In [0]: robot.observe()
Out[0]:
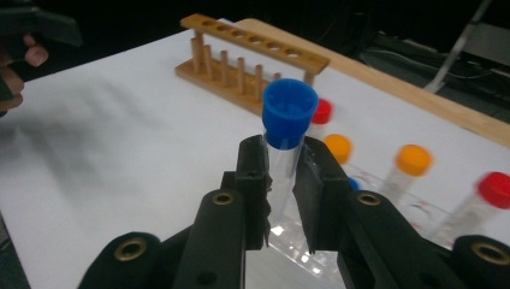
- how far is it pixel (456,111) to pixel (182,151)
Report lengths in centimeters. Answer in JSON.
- {"estimate_cm": 45.3}
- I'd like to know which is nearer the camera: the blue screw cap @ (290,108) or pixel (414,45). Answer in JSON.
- {"estimate": "blue screw cap @ (290,108)"}
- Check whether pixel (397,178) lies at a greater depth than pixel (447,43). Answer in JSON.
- {"estimate": false}
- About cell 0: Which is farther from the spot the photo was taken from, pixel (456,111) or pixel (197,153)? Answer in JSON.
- {"estimate": "pixel (456,111)"}
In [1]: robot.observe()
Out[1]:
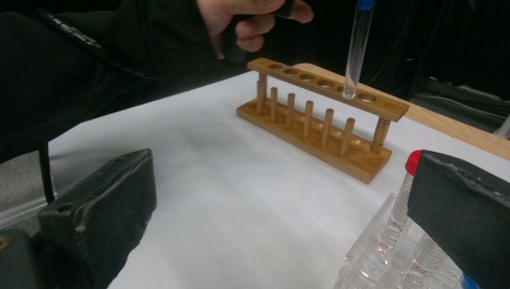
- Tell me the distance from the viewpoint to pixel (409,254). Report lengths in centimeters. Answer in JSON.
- {"estimate_cm": 18.0}
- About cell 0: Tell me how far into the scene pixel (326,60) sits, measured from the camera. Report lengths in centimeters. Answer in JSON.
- {"estimate_cm": 33.2}
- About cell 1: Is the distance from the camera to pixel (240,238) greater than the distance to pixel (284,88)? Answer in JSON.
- {"estimate": false}
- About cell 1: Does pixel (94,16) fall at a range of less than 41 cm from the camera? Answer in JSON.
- {"estimate": true}
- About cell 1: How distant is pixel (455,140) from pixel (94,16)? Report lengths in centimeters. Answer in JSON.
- {"estimate_cm": 49.3}
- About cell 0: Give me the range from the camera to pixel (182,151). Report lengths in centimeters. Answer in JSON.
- {"estimate_cm": 33.2}
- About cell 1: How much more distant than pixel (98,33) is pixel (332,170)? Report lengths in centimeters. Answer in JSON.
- {"estimate_cm": 11.0}
